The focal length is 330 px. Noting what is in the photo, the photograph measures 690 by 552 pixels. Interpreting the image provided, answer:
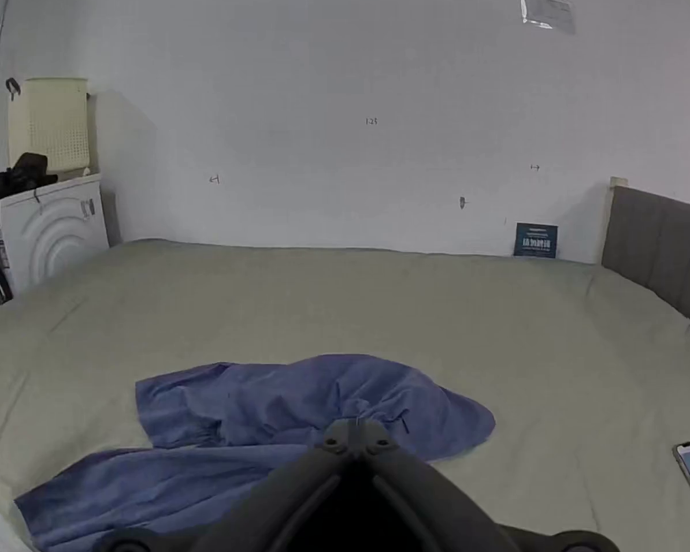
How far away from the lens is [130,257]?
3.487 feet

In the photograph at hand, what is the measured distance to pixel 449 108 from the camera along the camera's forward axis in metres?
1.02

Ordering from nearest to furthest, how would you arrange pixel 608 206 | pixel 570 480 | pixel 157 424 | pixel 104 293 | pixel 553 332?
pixel 570 480 < pixel 157 424 < pixel 553 332 < pixel 104 293 < pixel 608 206

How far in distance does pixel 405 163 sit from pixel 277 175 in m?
0.48

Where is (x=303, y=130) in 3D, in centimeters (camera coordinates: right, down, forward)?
(-15.7, -53.2, 112.6)

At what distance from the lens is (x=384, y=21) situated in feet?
3.08

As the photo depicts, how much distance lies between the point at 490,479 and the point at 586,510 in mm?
127

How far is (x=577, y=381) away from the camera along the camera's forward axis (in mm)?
439

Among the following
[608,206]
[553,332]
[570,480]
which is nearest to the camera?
[570,480]

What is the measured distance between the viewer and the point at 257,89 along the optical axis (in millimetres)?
1094

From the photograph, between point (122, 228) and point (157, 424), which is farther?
point (122, 228)

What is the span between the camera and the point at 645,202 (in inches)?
28.70

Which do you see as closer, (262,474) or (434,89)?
(262,474)

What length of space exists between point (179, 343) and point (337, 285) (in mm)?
418

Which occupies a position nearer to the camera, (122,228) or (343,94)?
(343,94)

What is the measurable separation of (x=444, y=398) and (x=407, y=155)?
2.997 ft

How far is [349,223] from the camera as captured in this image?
121.7 cm

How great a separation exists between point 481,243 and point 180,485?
117.4 cm

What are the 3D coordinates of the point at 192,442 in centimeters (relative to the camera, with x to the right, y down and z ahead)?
(-19.6, 21.1, 35.7)

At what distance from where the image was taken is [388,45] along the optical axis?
0.97 m

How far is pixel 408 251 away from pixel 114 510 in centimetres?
114.9

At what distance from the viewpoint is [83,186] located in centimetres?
111.6

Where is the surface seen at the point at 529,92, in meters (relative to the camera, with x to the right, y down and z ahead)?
(0.653, -0.667, 0.938)
